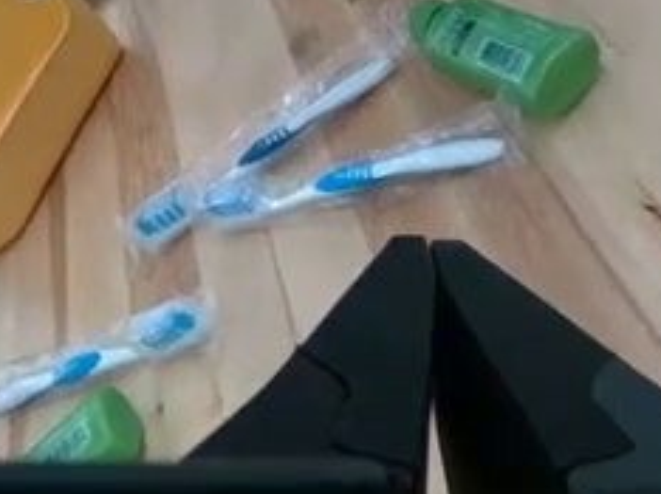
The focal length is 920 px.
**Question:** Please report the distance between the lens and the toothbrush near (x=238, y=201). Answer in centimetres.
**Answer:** Around 44.6 cm.

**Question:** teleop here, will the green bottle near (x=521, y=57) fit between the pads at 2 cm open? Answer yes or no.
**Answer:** No.

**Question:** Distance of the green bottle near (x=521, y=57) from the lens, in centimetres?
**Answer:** Around 36.1 cm.

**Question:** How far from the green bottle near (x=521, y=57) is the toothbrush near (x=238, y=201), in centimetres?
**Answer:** Around 16.1 cm.

